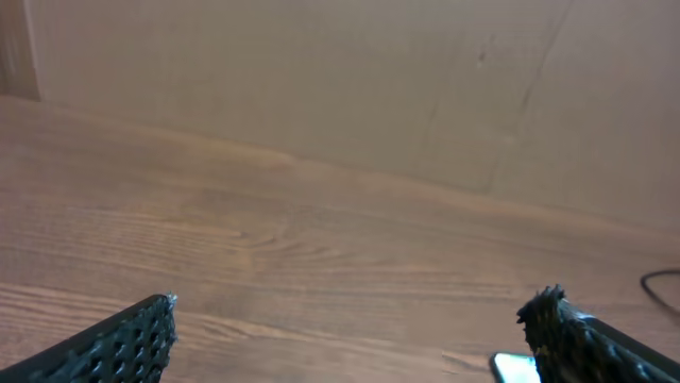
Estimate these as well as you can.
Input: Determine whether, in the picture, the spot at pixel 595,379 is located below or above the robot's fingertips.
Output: Below.
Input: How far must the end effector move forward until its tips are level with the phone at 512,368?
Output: 13.4 cm.
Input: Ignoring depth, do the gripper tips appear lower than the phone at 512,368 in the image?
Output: No.
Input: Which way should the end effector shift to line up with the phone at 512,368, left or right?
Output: Right.
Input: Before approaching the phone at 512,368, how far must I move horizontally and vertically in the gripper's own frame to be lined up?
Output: Right 15.4 cm; down 20.3 cm.
